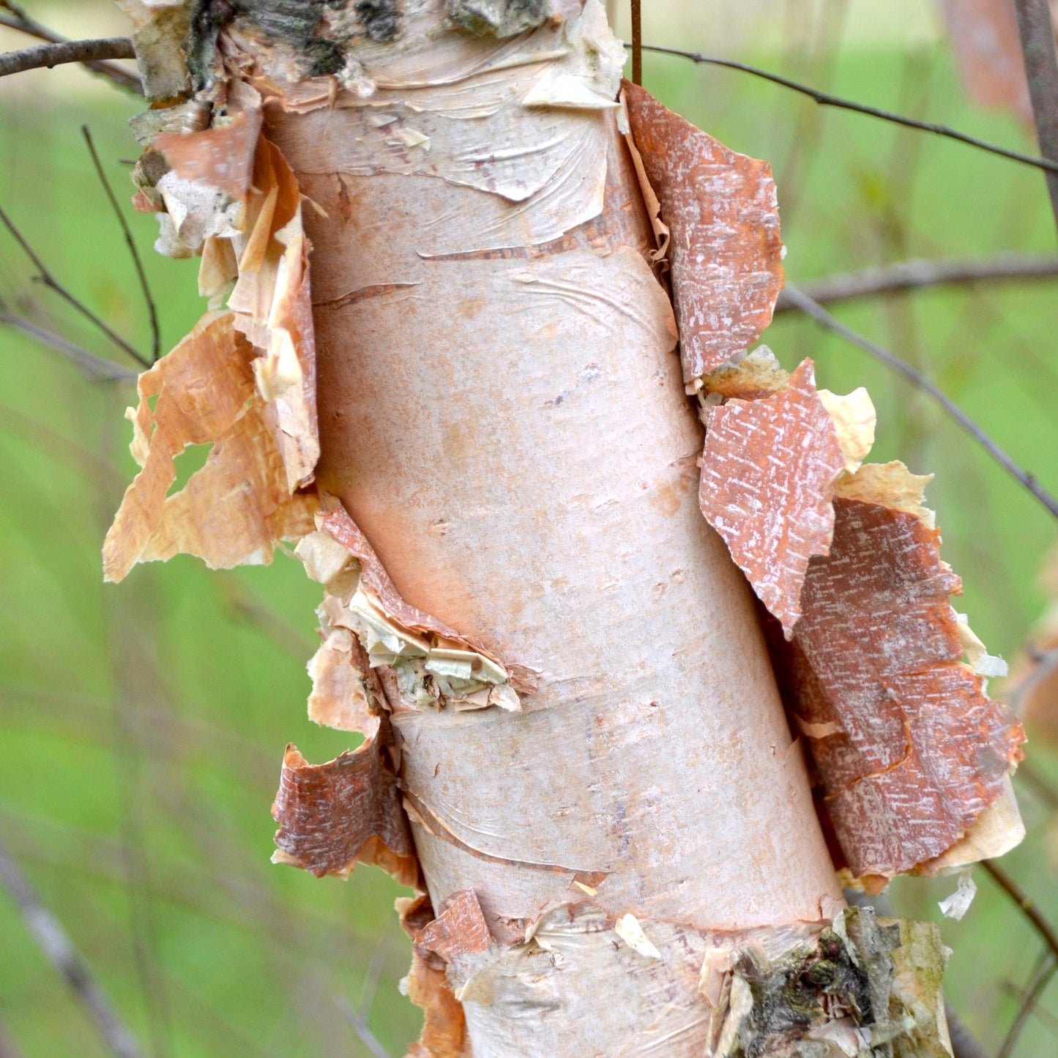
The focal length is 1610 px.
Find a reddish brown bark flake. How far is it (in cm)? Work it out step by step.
Location: (892, 695)
Endpoints: (860, 501), (920, 860)
Apparent size = sqrt((920 - 860)^2 + (860 - 501)^2) = 364 px
True size: about 6.5 cm
Distance from the camera = focal length * true size / apparent size = 1610 * 6.5 / 364 = 28.8 cm
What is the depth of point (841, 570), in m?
0.286
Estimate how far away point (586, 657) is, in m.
0.268
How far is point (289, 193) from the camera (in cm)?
25.8
